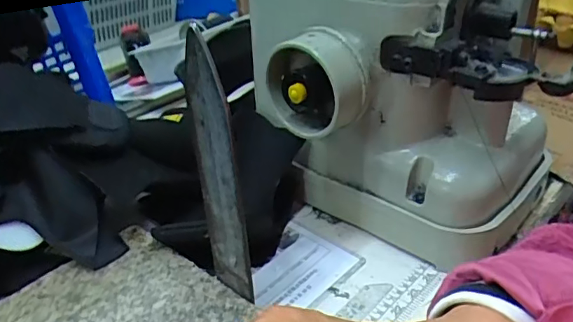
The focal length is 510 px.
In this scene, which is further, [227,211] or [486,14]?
[486,14]

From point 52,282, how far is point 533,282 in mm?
371

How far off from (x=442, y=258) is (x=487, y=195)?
0.069 meters

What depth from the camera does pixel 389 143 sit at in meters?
0.469

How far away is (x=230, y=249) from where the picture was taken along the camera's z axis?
0.395 meters

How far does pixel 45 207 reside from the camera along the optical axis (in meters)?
0.446

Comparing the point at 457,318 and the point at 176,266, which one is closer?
the point at 457,318

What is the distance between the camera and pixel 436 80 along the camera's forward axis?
42.2 centimetres

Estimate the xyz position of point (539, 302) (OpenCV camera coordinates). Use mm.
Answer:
(98, 55, 199)

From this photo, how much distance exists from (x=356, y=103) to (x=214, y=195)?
131 millimetres

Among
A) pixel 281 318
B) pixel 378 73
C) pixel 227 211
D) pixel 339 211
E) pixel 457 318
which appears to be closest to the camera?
pixel 281 318

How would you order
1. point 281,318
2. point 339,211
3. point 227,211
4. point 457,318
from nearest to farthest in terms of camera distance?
point 281,318
point 457,318
point 227,211
point 339,211

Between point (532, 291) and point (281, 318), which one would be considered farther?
point (532, 291)

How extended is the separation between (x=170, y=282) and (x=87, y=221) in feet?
0.322

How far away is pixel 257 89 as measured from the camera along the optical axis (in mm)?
569

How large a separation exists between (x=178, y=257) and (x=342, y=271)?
0.148 metres

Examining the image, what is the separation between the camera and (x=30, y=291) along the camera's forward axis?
42.1cm

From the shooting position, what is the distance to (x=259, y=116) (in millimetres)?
542

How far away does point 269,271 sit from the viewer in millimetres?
475

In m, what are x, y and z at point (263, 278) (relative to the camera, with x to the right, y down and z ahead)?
(-0.021, 0.107, 0.466)

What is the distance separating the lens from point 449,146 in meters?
0.458

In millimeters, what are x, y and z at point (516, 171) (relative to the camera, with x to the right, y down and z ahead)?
(211, 9, 470)

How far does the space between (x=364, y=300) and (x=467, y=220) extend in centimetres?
11.3
